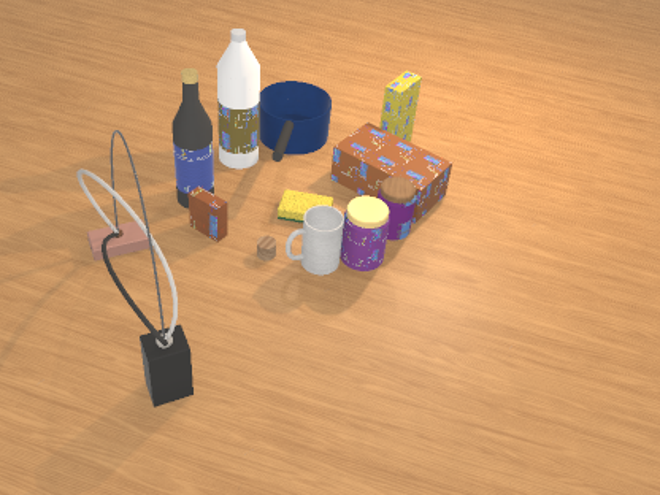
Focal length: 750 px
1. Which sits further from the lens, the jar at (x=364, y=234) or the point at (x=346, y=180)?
point at (x=346, y=180)
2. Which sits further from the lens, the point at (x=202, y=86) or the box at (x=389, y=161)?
point at (x=202, y=86)
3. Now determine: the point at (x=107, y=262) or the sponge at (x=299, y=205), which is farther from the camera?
sponge at (x=299, y=205)
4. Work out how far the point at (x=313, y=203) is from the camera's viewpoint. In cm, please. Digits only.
155
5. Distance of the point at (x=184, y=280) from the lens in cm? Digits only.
141
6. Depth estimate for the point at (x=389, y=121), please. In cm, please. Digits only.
168
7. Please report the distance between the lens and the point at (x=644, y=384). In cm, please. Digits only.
131
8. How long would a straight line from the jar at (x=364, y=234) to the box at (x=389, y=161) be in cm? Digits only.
25
